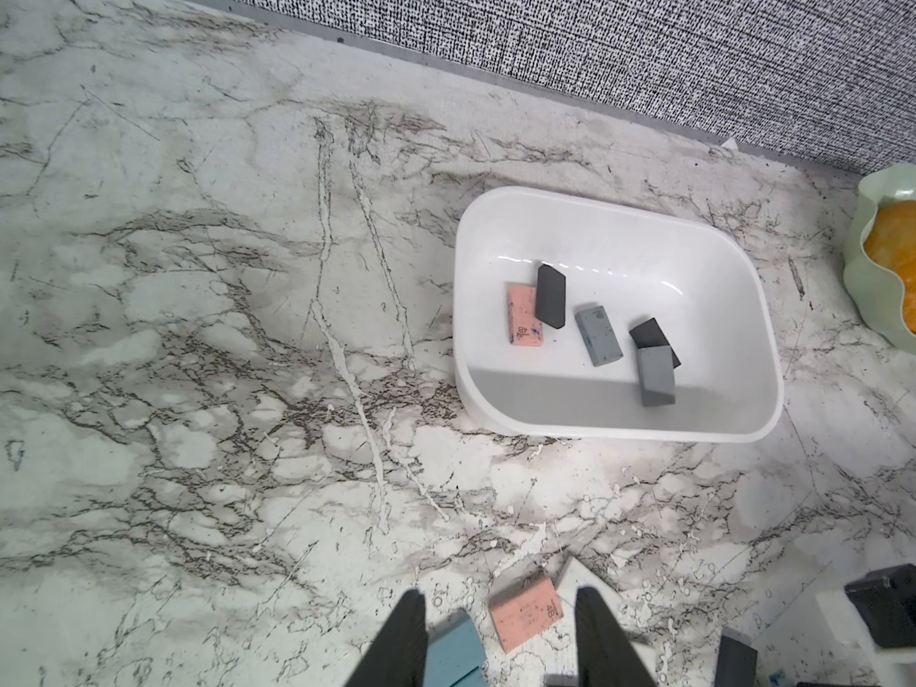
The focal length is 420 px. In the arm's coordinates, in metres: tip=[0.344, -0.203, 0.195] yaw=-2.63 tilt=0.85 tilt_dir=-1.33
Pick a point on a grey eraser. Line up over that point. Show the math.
Grey eraser: at (599, 337)
Spot straight below the gripper: (408, 556)
Error right in the image: about 0.137 m
Error up in the image: about 0.148 m
Image right, in the arm's axes = (cos(yaw), sin(yaw)) = (cos(-2.63), sin(-2.63)) = (-0.872, -0.490)
Image up, in the arm's axes = (-sin(yaw), cos(yaw)) = (0.490, -0.872)
Move = error right * image right + error up * image up = 0.137 * (-0.872, -0.490) + 0.148 * (0.490, -0.872) = (-0.047, -0.196) m
Target = tip + move = (0.344, -0.203) + (-0.047, -0.196) = (0.297, -0.399) m
Distance to move = sqrt((-0.047)^2 + (-0.196)^2) = 0.202 m
Already lined up (within 0.02 m)? 0.202 >= 0.02, so no
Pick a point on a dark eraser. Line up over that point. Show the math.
Dark eraser: at (553, 282)
Spot straight below the gripper: (408, 556)
Error right in the image: about 0.098 m
Error up in the image: about 0.185 m
Image right, in the arm's axes = (cos(yaw), sin(yaw)) = (cos(-2.63), sin(-2.63)) = (-0.872, -0.490)
Image up, in the arm's axes = (-sin(yaw), cos(yaw)) = (0.490, -0.872)
Move = error right * image right + error up * image up = 0.098 * (-0.872, -0.490) + 0.185 * (0.490, -0.872) = (0.005, -0.209) m
Target = tip + move = (0.344, -0.203) + (0.005, -0.209) = (0.349, -0.412) m
Distance to move = sqrt(0.005^2 + (-0.209)^2) = 0.209 m
Already lined up (within 0.02 m)? 0.209 >= 0.02, so no
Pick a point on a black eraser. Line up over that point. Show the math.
Black eraser: at (736, 655)
Spot straight below the gripper: (408, 556)
Error right in the image: about 0.228 m
Error up in the image: about -0.063 m
Image right, in the arm's axes = (cos(yaw), sin(yaw)) = (cos(-2.63), sin(-2.63)) = (-0.872, -0.490)
Image up, in the arm's axes = (-sin(yaw), cos(yaw)) = (0.490, -0.872)
Move = error right * image right + error up * image up = 0.228 * (-0.872, -0.490) + (-0.063) * (0.490, -0.872) = (-0.230, -0.057) m
Target = tip + move = (0.344, -0.203) + (-0.230, -0.057) = (0.114, -0.260) m
Distance to move = sqrt((-0.230)^2 + (-0.057)^2) = 0.237 m
Already lined up (within 0.02 m)? 0.237 >= 0.02, so no
